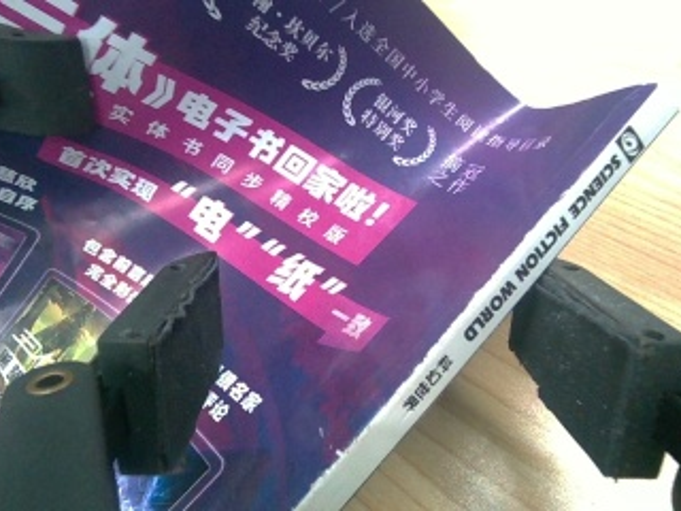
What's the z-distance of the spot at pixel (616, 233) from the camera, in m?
0.149 metres
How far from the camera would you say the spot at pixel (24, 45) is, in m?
0.110 metres
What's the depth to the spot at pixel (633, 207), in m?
0.154 metres
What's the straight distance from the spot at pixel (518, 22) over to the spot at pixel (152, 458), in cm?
25.2 centimetres
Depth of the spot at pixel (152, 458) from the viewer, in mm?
62 millimetres
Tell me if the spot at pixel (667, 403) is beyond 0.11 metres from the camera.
no
